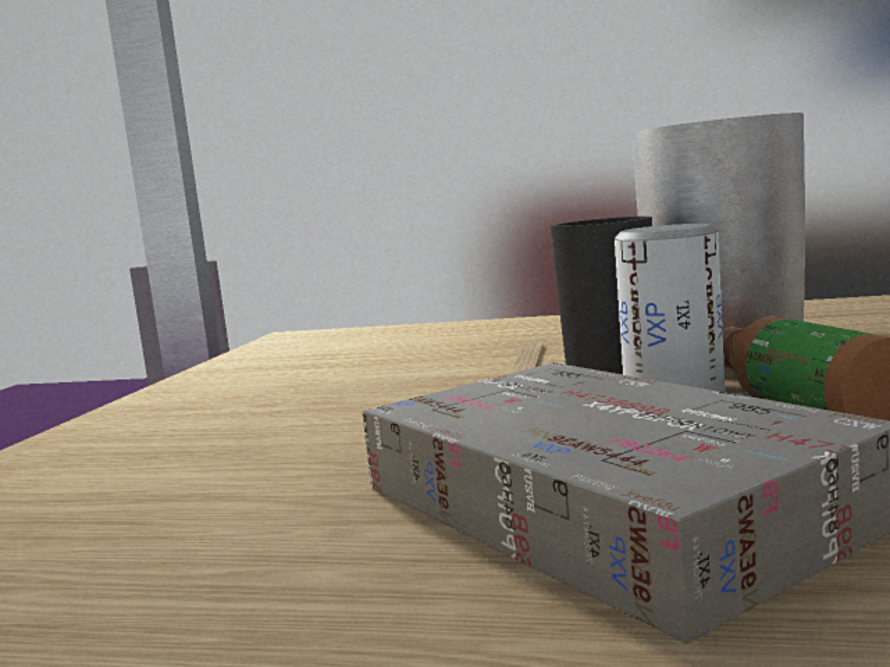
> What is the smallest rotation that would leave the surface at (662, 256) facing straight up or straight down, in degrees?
90
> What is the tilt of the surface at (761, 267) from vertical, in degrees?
2
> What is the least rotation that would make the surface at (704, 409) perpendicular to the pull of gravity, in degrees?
0
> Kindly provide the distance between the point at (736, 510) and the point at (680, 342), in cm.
25.1
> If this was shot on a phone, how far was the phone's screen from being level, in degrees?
80
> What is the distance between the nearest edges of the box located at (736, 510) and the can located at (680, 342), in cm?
5.3
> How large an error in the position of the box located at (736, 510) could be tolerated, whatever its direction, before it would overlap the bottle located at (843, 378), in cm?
8.2
